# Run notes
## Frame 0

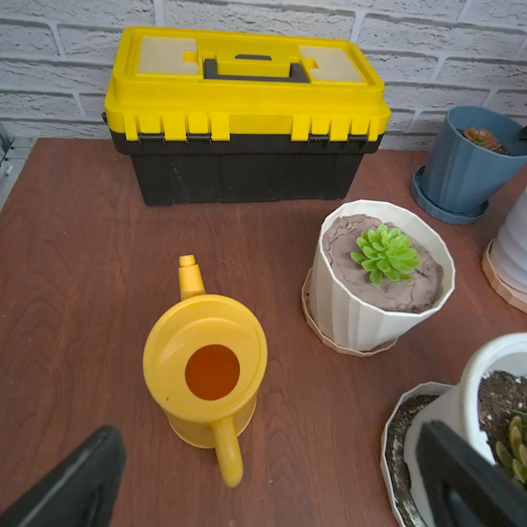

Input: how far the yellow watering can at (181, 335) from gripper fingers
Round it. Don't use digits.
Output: Seventeen centimetres.
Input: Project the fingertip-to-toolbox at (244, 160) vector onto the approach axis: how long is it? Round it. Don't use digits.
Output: Thirty-nine centimetres.
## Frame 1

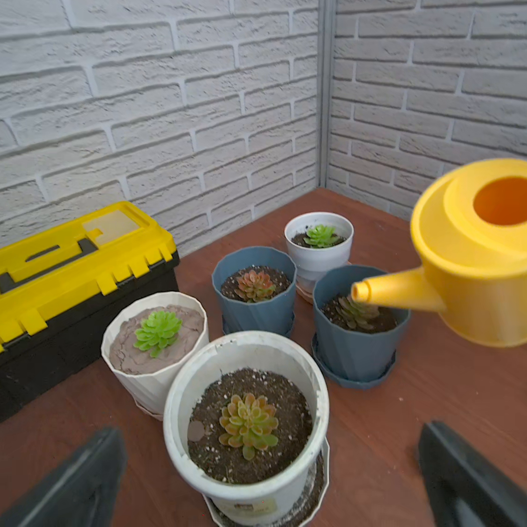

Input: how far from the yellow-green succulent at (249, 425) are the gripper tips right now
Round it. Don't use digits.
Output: Twenty-six centimetres.
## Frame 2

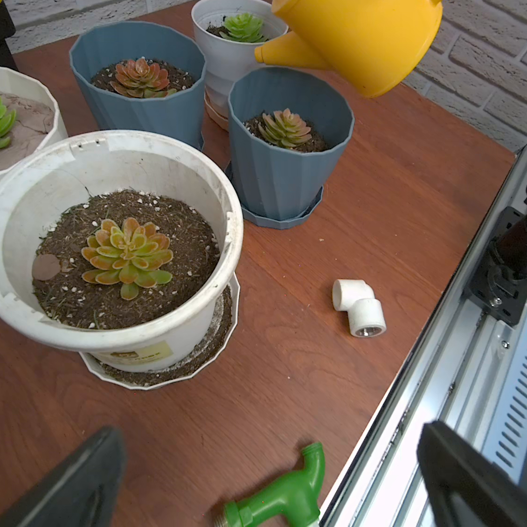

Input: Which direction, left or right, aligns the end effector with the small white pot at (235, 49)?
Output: Left.
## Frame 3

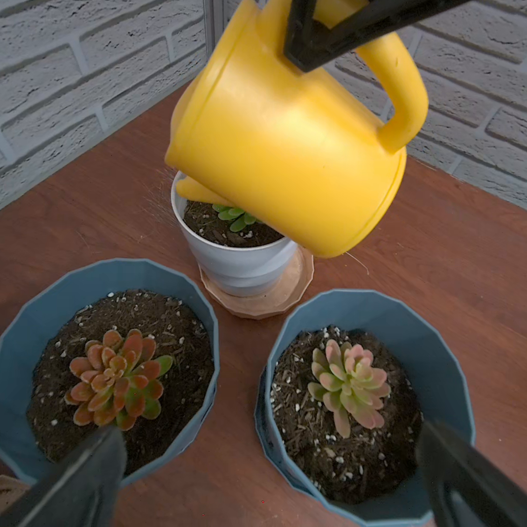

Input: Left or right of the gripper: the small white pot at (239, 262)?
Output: Left.
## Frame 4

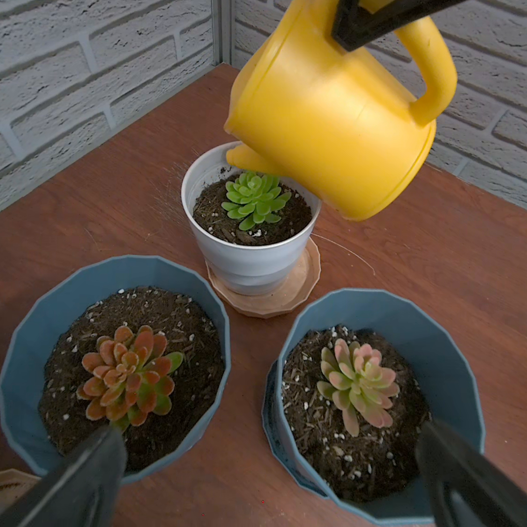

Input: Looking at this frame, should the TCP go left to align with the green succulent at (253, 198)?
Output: Yes.
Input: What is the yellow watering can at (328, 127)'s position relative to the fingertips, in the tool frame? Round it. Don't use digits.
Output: Right by three centimetres, up by seven centimetres and forward by fifteen centimetres.
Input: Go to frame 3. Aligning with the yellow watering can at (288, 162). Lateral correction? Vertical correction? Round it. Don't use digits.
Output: Right by one centimetre and up by five centimetres.
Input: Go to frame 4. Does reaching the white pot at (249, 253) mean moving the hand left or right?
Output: Left.
